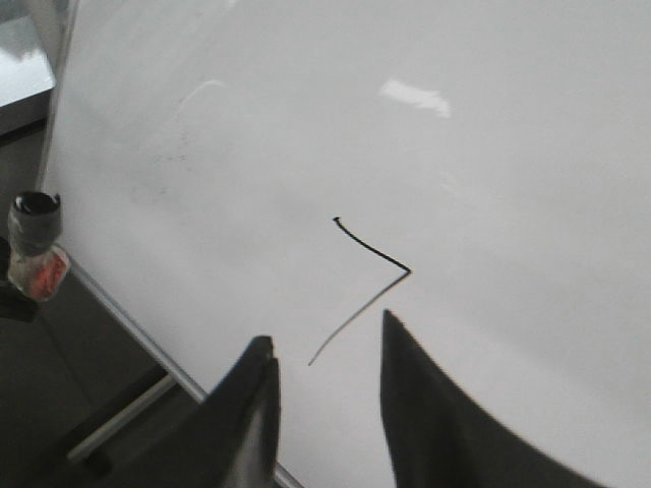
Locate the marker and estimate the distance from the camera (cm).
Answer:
[37,249], 23.6 cm

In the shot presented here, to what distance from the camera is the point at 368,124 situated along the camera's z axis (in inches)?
16.97

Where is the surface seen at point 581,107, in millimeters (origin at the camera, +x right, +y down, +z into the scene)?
(169, -82, 329)

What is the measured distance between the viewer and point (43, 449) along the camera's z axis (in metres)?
1.161

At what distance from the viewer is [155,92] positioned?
615mm

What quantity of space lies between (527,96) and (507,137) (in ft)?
0.100

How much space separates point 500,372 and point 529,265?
0.081 metres

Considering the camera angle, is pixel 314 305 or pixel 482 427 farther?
pixel 314 305

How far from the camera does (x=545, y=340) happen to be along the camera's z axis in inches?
13.53

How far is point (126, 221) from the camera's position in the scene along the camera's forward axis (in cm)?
66.3

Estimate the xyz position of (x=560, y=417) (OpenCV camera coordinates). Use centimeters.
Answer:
(16.0, 12.4, 33.8)

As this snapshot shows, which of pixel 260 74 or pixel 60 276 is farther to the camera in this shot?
pixel 260 74

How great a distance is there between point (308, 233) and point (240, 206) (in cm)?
9.7

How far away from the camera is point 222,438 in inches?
2.84

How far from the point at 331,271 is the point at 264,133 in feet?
0.520

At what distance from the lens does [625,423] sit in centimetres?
31.4

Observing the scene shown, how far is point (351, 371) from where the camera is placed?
17.56 inches

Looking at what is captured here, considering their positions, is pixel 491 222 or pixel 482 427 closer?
pixel 482 427
